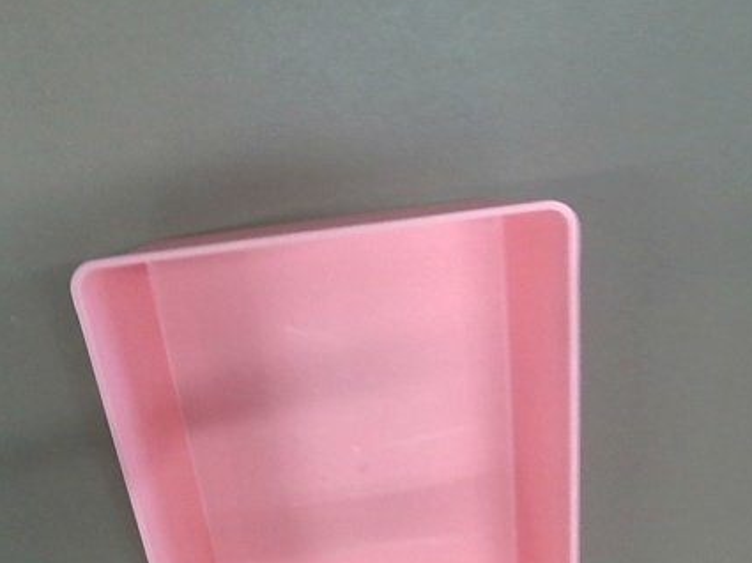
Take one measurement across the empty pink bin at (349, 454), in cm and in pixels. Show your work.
Real size ≈ 24.3 cm
Edge pixels: (134, 512), (577, 444)
Apparent size = sqrt((577 - 134)^2 + (512 - 444)^2) = 448 px
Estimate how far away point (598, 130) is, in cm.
40.1
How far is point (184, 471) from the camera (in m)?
0.445
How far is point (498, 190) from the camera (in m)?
0.410
